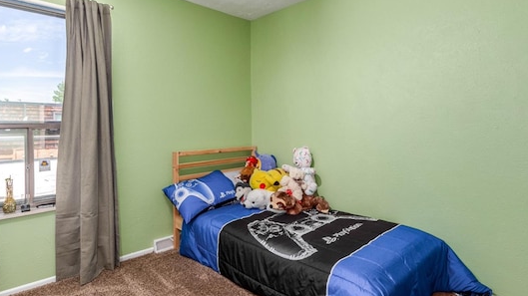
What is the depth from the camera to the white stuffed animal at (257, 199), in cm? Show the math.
Opposite edges: (241, 201), (270, 201)
Physical size across the line of sight ≈ 26.4 cm
Size in the image = 270 - 241 = 29 px
Focal length ≈ 310 px
Distance = focal length · physical size / size in the image = 310 · 26.4 / 29 = 282.2 cm
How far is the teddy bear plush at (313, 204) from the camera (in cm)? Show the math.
Opposite edges: (300, 203), (329, 207)
Physical size across the line of sight ≈ 27.4 cm
Size in the image = √((329 - 300)² + (207 - 203)²) = 29 px
Distance = focal length · physical size / size in the image = 310 · 27.4 / 29 = 292.9 cm
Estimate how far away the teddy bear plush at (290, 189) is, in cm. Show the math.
Opposite edges: (279, 181), (303, 193)
Physical size across the line of sight ≈ 24.5 cm
Size in the image = √((303 - 279)² + (193 - 181)²) = 27 px
Distance = focal length · physical size / size in the image = 310 · 24.5 / 27 = 281.3 cm
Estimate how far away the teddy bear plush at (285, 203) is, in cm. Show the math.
Opposite edges: (269, 199), (302, 207)
Physical size across the line of sight ≈ 29.5 cm
Size in the image = √((302 - 269)² + (207 - 199)²) = 34 px
Distance = focal length · physical size / size in the image = 310 · 29.5 / 34 = 269.0 cm
